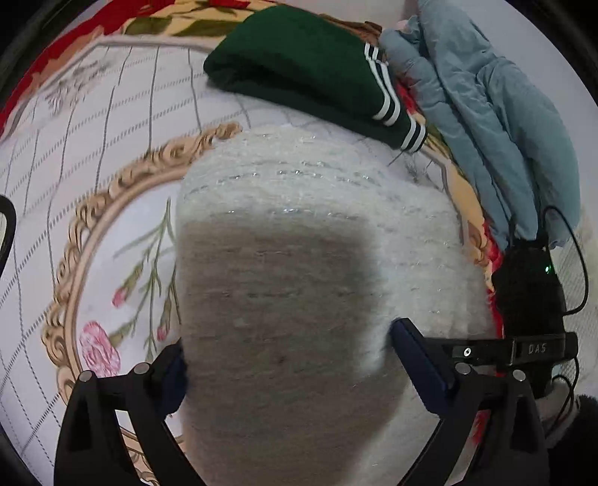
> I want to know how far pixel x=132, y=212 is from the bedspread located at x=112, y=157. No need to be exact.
Just about 70 millimeters.
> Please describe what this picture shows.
The picture shows a black gripper positioned around a light grey folded fabric item on a patterned floral cloth, with a green folded item and a light blue puffy item beyond it.
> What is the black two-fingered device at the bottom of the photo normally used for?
Grasping and holding objects.
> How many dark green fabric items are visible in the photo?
There is one dark green fabric item.
